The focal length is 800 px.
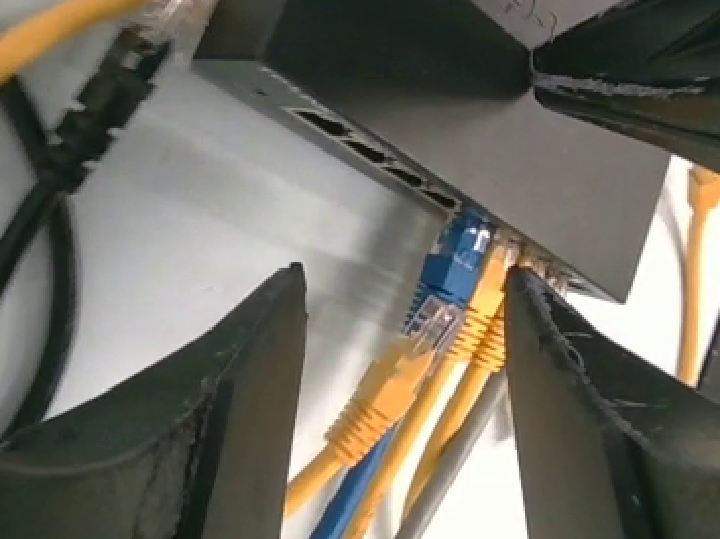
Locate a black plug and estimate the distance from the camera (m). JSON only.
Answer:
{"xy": [116, 90], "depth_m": 0.143}

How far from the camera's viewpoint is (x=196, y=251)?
0.579 feet

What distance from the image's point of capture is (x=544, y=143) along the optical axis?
0.20m

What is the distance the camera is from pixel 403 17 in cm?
15.8

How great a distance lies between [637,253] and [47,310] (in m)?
0.17

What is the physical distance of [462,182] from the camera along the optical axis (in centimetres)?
18.0

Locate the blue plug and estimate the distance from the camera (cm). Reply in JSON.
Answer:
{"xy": [466, 257], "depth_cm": 19.7}

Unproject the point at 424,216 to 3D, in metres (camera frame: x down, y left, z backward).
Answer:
(-0.015, -0.018, -0.220)

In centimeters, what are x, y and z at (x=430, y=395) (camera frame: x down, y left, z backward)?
(3.2, -1.9, -20.9)

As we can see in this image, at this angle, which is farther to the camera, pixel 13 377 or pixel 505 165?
pixel 505 165

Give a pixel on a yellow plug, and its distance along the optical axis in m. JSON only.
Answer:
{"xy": [391, 383], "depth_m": 0.186}

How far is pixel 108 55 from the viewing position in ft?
0.47

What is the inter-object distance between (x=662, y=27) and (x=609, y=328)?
16.2cm

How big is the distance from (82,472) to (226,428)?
0.03m

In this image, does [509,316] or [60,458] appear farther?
[509,316]

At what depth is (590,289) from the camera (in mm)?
232

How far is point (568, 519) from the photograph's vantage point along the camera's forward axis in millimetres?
93

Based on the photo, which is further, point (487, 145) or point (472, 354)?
point (472, 354)

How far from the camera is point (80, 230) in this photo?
15.9 centimetres
